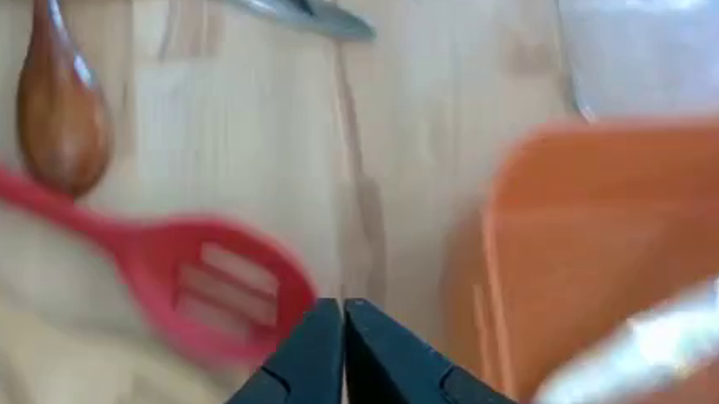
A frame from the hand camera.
Need depth of the wooden spoon @ column 63, row 135 from the camera.
approx. 9.0 inches
Nearer to camera: the point at column 96, row 14, or the point at column 238, row 344?
the point at column 238, row 344
Which one is closer to the lens, the point at column 453, row 17 or the red slotted spatula @ column 216, row 295, in this image?
the red slotted spatula @ column 216, row 295
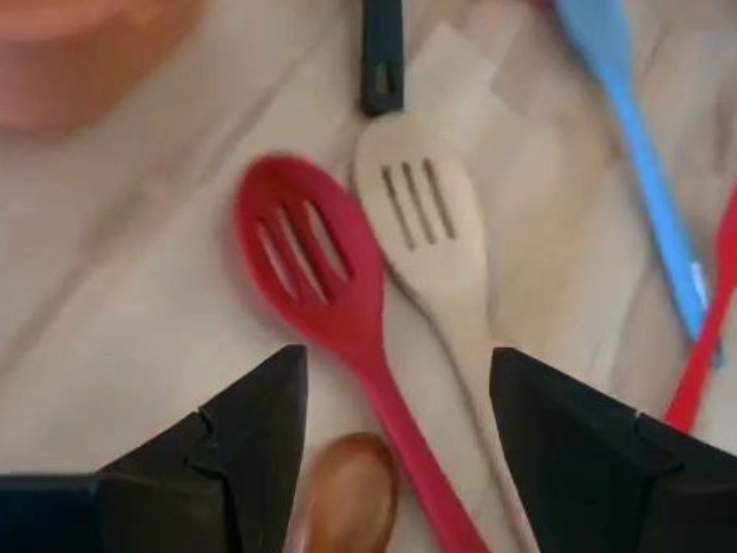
Need depth of the red spoon @ column 312, row 266 from the camera.
approx. 8.8 inches
Nearer to camera: the wooden spoon @ column 346, row 499, or the point at column 639, row 353?
the wooden spoon @ column 346, row 499
Which one is closer to the lens, the point at column 648, row 353 or the point at column 374, row 314, in this image?
the point at column 374, row 314
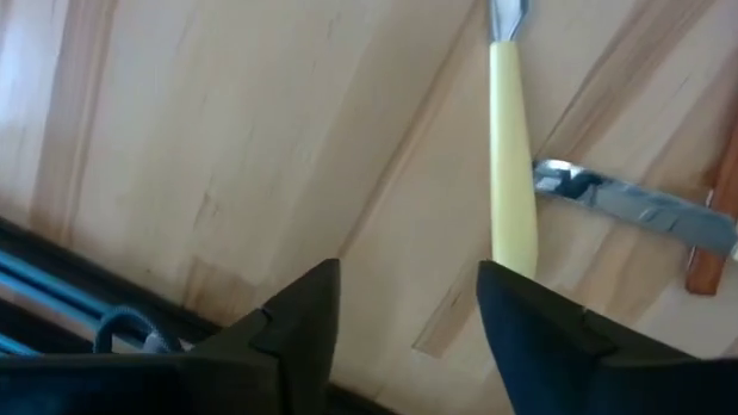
Need depth of the yellow-handled knife @ column 513, row 169 from the camera.
approx. 6.7 inches
Nearer to camera: the point at column 320, row 370, or the point at column 42, row 303?
the point at column 320, row 370
Which one is closer to the lens, the point at column 235, row 225 or the point at column 252, row 60, in this image?
the point at column 252, row 60
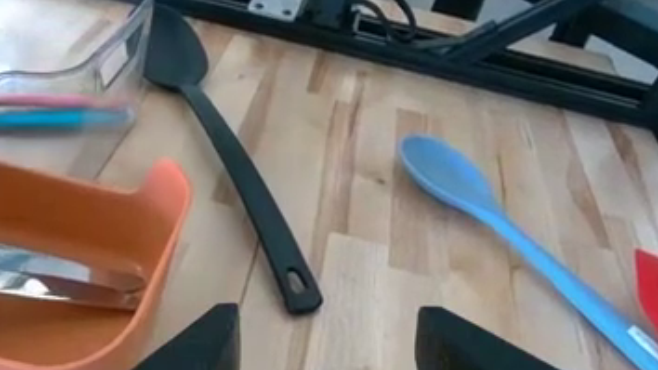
Need depth of the point at column 203, row 190 from the camera.
approx. 16.9 inches
Nearer to camera: the point at column 638, row 192, or the point at column 257, row 352?
the point at column 257, row 352
Which one is closer to the lens, the point at column 493, row 224 or the point at column 13, row 266, in this image?
the point at column 13, row 266
